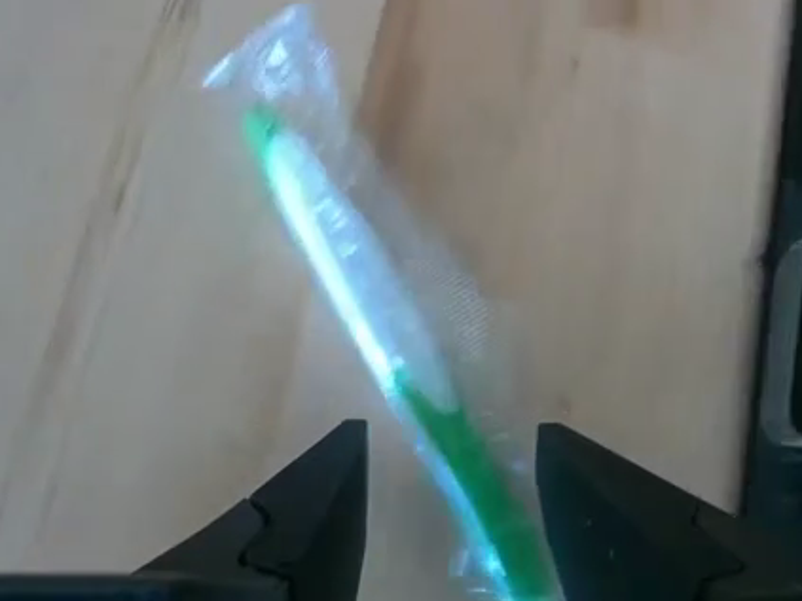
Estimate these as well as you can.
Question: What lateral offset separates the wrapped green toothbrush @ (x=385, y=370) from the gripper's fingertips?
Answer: left by 11mm

